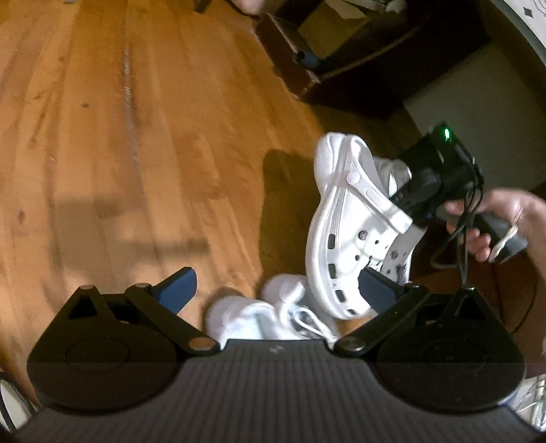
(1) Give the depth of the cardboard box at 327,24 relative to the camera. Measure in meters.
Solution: From the viewpoint of this photo, the cardboard box at 327,24 is 0.579 meters away.
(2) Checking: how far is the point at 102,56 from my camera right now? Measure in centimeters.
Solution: The point at 102,56 sits 30.9 centimeters from the camera.
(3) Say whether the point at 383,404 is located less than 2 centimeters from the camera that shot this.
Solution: no
